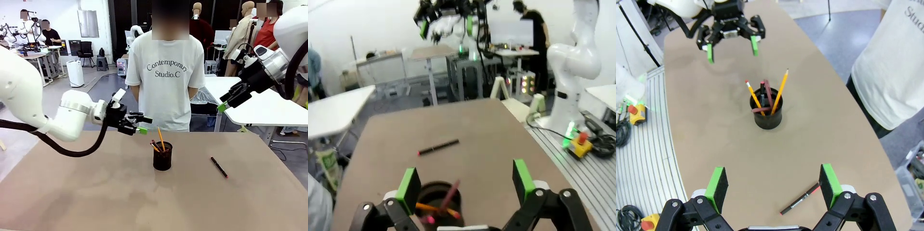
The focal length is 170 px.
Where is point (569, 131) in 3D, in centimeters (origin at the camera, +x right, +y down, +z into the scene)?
(47.1, 5.3, 67.8)

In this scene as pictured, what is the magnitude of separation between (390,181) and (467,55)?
2465 mm

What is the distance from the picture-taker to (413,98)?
328.3cm

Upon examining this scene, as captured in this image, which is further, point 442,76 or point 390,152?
point 442,76

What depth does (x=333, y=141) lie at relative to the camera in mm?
2091

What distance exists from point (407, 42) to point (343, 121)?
11.309 ft

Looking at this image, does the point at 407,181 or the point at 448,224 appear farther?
the point at 448,224

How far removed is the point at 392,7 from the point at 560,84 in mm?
3906

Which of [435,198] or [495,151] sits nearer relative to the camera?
[435,198]

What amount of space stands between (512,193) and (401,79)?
4.116m

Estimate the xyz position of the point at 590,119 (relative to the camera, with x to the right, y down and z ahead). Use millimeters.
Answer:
(686, -1, 770)

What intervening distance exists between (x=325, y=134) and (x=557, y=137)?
3.562 ft

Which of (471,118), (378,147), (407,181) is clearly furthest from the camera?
(471,118)

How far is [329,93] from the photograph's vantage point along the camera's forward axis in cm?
356.9

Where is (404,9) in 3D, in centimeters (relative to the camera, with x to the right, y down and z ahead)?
(-128.8, -244.3, 318.1)

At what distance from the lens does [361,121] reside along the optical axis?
8.643 feet

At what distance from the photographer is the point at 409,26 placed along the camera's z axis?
341.0 cm

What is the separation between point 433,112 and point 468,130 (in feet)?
0.653

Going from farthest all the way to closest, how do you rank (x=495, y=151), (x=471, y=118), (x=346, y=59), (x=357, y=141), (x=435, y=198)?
(x=346, y=59)
(x=357, y=141)
(x=471, y=118)
(x=495, y=151)
(x=435, y=198)

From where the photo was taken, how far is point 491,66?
104.06 inches

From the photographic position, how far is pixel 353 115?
76.1cm

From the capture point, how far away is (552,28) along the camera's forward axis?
2992 millimetres

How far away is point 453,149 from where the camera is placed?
0.516 meters
